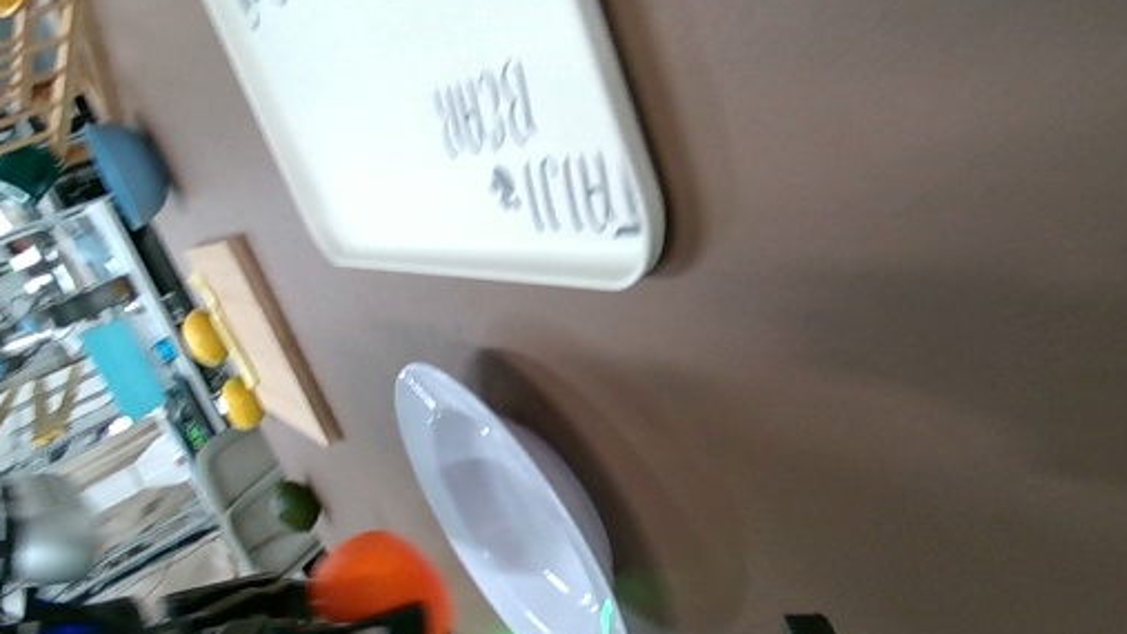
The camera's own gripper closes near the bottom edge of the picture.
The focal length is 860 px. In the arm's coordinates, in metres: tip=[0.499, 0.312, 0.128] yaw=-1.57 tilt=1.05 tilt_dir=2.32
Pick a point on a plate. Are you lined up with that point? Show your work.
Plate: at (516, 512)
Spot straight below the gripper: (929, 335)
Gap right in the picture ≈ -0.192 m
Gap up in the picture ≈ -0.285 m
Picture right, in the arm's axes = (cos(yaw), sin(yaw)) = (cos(-1.57), sin(-1.57)) = (0.001, -1.000)
Picture up, in the arm's axes = (-sin(yaw), cos(yaw)) = (1.000, 0.001)
Move = gap right × picture right + gap up × picture up = -0.192 × (0.001, -1.000) + (-0.285) × (1.000, 0.001) = (-0.285, 0.192) m
Goal = tip + move = (0.499, 0.312) + (-0.285, 0.192) = (0.214, 0.504) m
Distance to move = √((-0.285)² + 0.192²) = 0.344 m
Lined up (within 0.02 m)? 0.344 ≥ 0.02, so no
